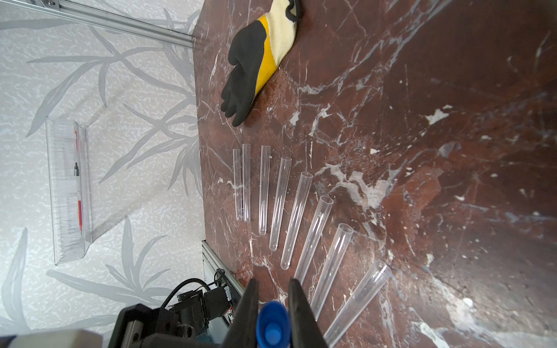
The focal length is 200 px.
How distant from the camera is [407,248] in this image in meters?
0.162

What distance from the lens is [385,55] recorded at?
16.4 cm

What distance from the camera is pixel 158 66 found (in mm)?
691

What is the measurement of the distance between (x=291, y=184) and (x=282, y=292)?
0.575ft

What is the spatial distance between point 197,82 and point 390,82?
0.653 metres

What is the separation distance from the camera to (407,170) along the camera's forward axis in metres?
0.157

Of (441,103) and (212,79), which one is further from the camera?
(212,79)

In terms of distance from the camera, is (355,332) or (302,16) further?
(302,16)

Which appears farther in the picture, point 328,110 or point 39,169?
point 39,169

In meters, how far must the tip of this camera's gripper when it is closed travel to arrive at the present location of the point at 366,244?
0.135

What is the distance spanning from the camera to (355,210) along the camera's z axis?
20.0 cm

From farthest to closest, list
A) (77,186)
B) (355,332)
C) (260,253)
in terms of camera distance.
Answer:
(77,186)
(260,253)
(355,332)

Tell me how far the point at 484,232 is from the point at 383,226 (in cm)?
6.4

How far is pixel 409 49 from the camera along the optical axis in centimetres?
15.0

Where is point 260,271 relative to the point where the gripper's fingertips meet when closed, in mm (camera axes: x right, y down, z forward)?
(-24, 127, 292)

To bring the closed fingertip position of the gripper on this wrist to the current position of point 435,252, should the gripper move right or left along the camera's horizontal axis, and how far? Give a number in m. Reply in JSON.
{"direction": "right", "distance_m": 0.121}

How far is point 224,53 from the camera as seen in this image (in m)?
0.455

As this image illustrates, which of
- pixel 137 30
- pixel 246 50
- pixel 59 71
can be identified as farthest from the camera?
pixel 137 30

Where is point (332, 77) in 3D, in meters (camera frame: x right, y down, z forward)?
(0.065, -0.098, 0.210)

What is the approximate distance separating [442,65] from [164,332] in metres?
0.283

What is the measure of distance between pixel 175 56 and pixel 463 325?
907 mm

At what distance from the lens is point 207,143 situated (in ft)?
2.041

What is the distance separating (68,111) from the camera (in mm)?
576

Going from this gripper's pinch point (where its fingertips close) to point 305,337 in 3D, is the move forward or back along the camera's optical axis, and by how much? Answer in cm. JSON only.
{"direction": "back", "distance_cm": 3.4}

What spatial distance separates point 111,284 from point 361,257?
815mm

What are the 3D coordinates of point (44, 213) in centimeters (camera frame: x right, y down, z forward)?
(-65.1, 10.4, 55.9)

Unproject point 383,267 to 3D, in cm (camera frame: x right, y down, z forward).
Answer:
(10.2, 7.9, 17.8)
